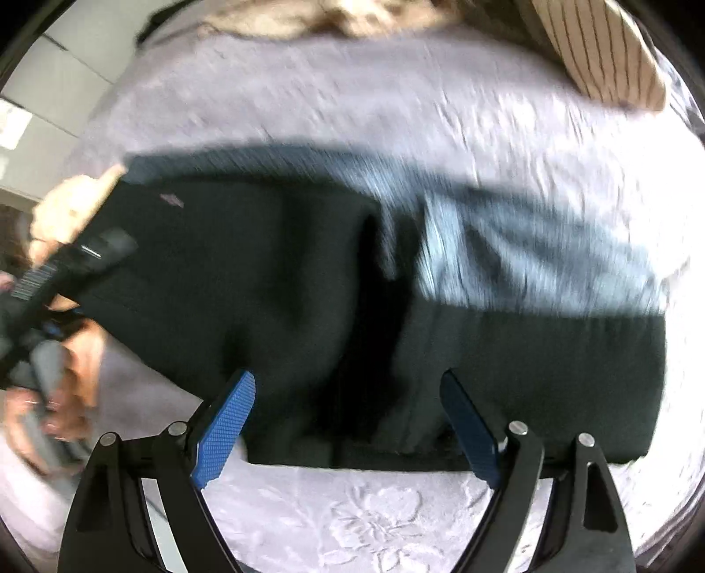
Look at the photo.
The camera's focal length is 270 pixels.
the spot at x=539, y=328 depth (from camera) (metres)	0.129
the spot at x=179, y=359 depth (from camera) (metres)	0.163
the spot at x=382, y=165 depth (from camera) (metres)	0.150
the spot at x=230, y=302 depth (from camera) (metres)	0.159
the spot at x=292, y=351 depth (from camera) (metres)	0.146
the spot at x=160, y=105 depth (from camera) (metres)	0.239
